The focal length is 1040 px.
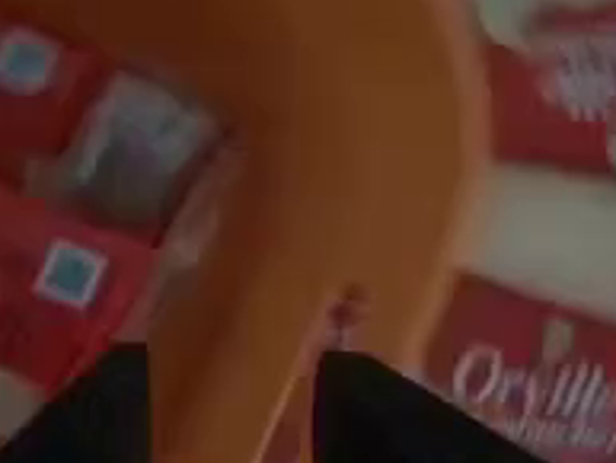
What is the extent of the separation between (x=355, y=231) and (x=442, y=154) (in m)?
0.034

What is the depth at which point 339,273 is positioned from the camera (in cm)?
23.2

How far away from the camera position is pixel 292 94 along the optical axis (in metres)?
0.258

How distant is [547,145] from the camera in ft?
1.073

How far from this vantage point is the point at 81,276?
245 mm

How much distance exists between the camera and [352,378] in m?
0.096

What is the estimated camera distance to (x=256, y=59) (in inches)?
10.17

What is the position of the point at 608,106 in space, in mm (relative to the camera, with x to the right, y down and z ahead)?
(90, -38, 333)

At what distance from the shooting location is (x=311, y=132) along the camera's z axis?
10.01 inches

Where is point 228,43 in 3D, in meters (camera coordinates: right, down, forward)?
(-0.021, -0.047, 0.258)

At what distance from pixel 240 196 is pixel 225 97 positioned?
0.026 m

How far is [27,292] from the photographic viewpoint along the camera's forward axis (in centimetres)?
24.2

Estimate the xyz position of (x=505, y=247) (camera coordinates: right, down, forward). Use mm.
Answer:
(61, 5, 339)

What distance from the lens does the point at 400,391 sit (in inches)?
3.70
